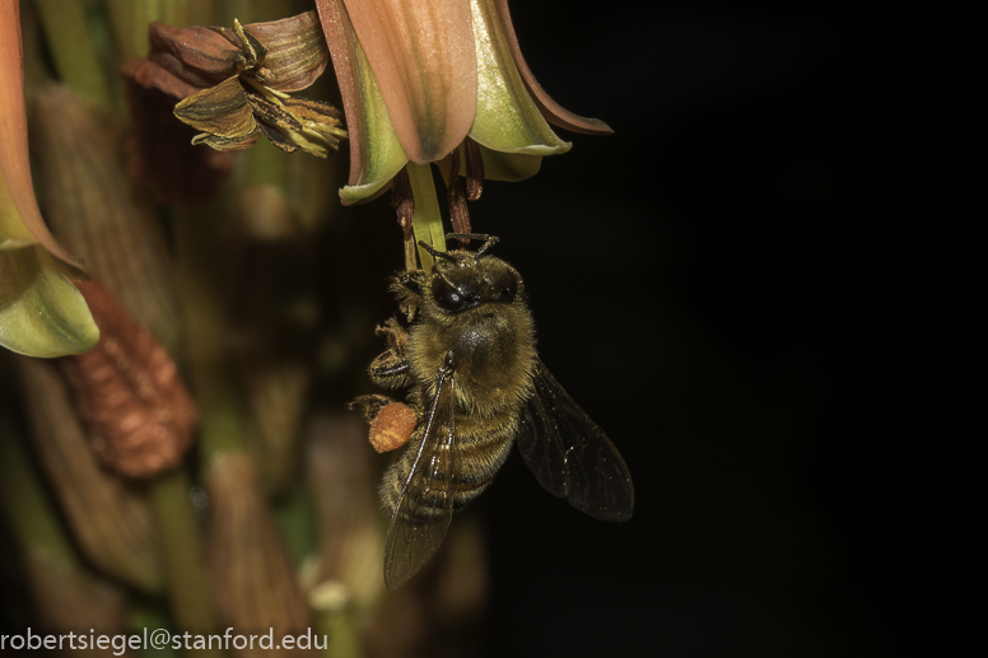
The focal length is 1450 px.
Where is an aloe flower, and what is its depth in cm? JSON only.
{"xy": [243, 83], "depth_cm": 5.9}
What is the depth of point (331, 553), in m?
0.079
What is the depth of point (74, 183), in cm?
7.1
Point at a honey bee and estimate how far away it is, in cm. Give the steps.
Location: (478, 406)
Opposite edges: (447, 236), (493, 477)
Apparent size = sqrt((493 - 447)^2 + (477 - 236)^2) = 245 px
True size ≈ 1.2 cm
Distance = focal length * true size / apparent size = 1450 * 1.2 / 245 = 7.1 cm
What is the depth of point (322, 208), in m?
0.076
